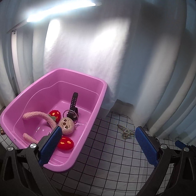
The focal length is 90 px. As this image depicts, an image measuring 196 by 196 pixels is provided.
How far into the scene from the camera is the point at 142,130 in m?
0.092

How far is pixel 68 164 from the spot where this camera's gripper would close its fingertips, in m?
0.099

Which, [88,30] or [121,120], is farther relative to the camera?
[121,120]

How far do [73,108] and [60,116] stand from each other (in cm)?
9.2

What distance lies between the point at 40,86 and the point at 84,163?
1.119 ft

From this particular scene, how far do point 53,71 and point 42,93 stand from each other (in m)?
0.107

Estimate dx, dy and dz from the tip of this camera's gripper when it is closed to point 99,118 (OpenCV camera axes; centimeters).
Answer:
(0.8, 6.5, 33.7)

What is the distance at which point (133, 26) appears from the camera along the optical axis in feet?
0.678

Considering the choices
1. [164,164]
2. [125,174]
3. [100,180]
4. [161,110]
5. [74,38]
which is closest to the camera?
[164,164]

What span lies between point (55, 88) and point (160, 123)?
1.769 ft

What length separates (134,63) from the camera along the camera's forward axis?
0.347m

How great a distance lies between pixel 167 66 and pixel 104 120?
0.378 m

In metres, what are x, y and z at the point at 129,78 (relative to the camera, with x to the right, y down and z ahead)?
(0.141, -0.089, 0.395)

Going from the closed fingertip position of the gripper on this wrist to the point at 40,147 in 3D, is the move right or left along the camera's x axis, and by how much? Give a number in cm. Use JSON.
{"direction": "left", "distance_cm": 5.4}

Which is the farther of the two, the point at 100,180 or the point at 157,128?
the point at 157,128

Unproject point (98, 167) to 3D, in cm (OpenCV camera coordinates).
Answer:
(0.2, 26.4, 28.0)

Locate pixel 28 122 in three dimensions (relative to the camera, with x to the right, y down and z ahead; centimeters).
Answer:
(-26.7, 9.2, 27.4)

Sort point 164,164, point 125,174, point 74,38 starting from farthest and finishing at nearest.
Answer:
point 74,38, point 125,174, point 164,164

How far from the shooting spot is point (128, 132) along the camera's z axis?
0.393m

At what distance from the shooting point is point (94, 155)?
31.8cm

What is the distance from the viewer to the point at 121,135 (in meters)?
0.413

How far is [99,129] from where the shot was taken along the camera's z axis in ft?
1.363

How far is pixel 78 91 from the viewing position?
1.426 feet

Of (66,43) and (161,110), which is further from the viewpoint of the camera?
(161,110)

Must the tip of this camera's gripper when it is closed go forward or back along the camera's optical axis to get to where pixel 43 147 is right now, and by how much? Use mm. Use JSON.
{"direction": "back", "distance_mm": 64}

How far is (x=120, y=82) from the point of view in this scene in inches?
13.52

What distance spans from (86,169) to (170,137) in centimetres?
56.0
